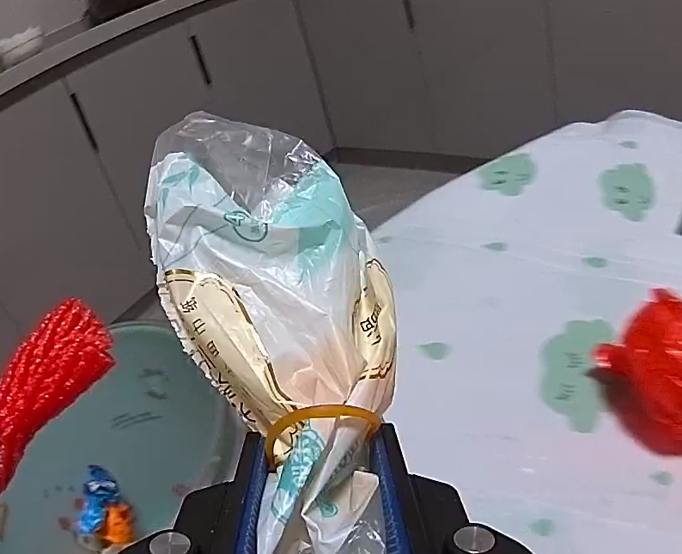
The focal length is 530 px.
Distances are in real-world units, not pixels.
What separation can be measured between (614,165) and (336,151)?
1.59m

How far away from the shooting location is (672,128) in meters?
0.40

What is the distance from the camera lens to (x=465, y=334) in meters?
0.26

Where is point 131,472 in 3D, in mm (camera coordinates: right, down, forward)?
(-181, 168, 413)

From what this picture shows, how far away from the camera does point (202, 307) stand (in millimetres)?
116

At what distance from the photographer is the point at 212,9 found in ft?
4.40

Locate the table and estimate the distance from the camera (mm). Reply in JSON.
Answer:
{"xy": [490, 350], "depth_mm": 253}

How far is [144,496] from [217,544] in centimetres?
41.0

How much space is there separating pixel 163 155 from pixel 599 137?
1.262ft

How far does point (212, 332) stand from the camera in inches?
4.46

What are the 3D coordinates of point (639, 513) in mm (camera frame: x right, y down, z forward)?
(117, 89, 167)

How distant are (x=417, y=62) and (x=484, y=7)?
0.953 feet

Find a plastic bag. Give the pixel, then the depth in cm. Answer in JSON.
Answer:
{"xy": [270, 297], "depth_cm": 11.7}

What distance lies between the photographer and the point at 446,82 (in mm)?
1482

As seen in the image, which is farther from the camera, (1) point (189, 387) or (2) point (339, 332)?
(1) point (189, 387)

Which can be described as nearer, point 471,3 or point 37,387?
point 37,387

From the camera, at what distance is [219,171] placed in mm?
134

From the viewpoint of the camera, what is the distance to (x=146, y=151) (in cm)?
128.7

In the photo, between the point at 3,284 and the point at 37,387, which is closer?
the point at 37,387
